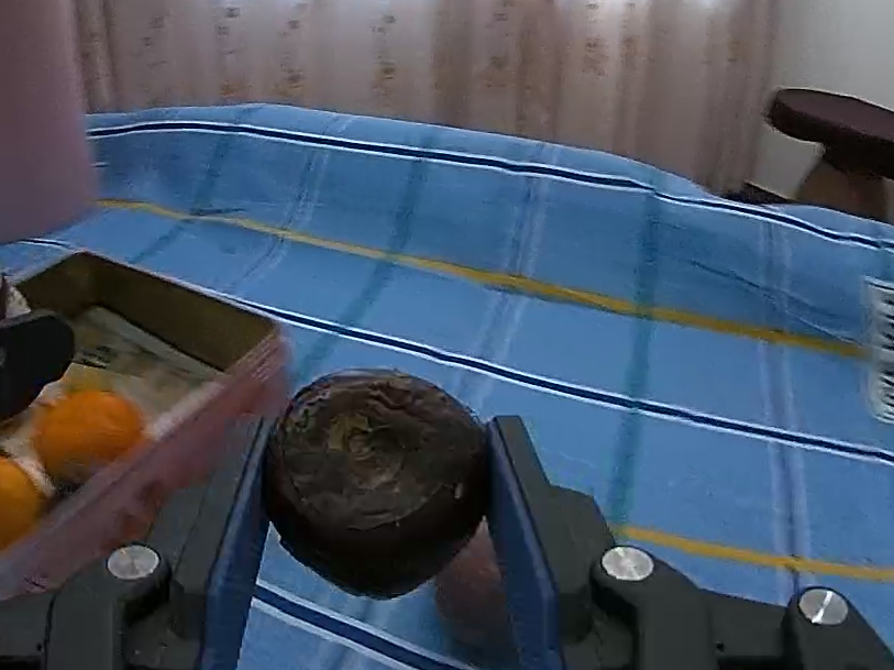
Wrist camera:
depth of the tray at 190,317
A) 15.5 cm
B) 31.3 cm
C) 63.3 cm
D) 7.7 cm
B

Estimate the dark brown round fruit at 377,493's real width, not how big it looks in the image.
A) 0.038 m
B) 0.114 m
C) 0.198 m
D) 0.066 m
A

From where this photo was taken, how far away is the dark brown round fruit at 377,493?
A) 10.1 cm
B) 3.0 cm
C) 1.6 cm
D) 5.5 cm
A

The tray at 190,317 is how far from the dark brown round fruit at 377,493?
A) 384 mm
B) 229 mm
B

